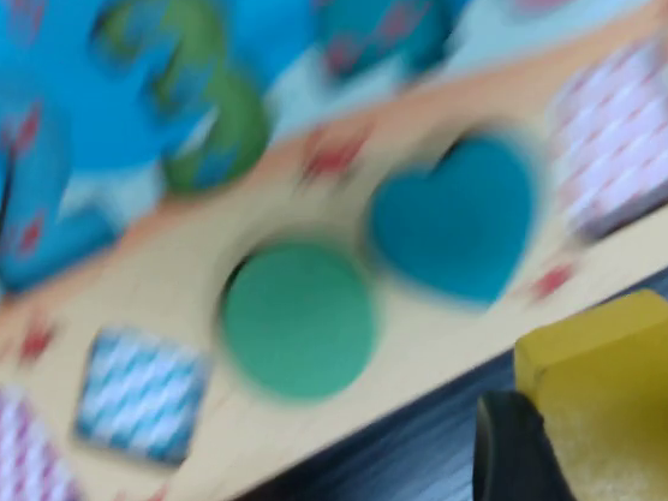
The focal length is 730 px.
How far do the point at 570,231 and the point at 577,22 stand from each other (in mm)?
45

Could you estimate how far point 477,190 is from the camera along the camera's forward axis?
0.155 meters

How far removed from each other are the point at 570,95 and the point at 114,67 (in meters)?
0.097

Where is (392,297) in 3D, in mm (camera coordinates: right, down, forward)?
(13, 10, 162)

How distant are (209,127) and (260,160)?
12mm

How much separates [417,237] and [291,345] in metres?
0.036

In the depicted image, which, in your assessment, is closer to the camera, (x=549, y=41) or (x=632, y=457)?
(x=632, y=457)

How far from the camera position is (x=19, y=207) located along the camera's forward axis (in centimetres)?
15.4

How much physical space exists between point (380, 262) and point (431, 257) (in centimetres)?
1.1

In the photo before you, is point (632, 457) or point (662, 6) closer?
point (632, 457)

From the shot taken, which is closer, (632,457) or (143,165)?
(632,457)

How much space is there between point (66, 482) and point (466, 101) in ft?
0.403

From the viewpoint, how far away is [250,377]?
0.158 meters

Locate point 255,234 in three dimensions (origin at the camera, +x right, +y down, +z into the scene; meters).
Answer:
(-0.017, -0.003, 0.158)

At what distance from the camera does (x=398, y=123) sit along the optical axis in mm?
158

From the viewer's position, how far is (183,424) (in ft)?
0.542

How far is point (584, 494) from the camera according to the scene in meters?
0.115

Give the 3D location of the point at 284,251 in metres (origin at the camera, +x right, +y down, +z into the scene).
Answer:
(-0.010, 0.000, 0.152)

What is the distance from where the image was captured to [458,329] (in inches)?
6.51

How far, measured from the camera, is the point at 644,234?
16.6 centimetres

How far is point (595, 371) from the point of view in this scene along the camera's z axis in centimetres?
10.9
